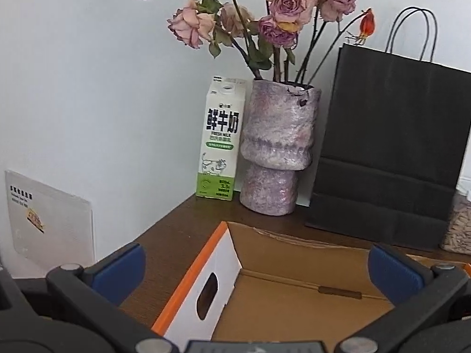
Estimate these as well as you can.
Prompt: As the camera sees it, how much left or right, up or down, and forward or back does the black paper bag @ 400,115 need to travel to get to the milk carton @ 225,100?
Response: Left: 11.9 inches, then up: 1.3 inches, then forward: 3.2 inches

Prompt: With fingers that open to 4 inches, is the milk carton @ 225,100 too wide for the gripper to close around it? Write 1 for yes and 0 for no.
Response: 0

